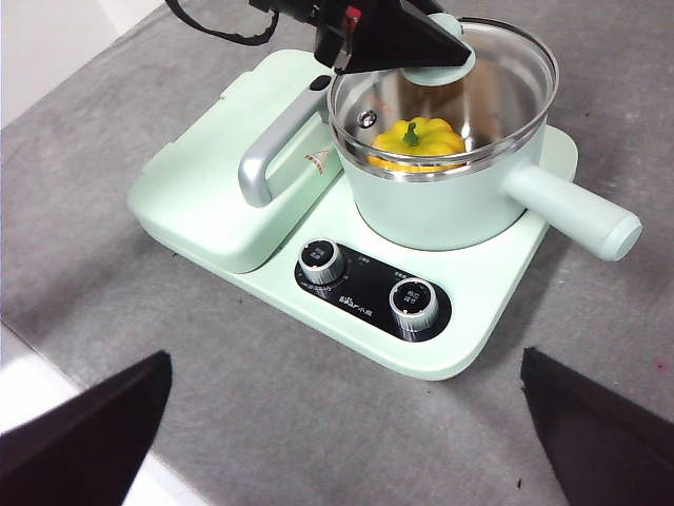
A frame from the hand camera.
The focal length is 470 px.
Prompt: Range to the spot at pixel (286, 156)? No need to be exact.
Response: Its depth is about 40 centimeters.

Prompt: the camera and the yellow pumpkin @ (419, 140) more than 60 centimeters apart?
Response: no

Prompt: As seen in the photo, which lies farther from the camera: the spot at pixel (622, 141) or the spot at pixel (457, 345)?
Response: The spot at pixel (622, 141) lies farther out.

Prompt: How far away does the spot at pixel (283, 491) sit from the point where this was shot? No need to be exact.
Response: About 35 centimeters.

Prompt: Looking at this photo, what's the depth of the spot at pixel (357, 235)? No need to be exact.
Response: It's about 40 centimeters away.

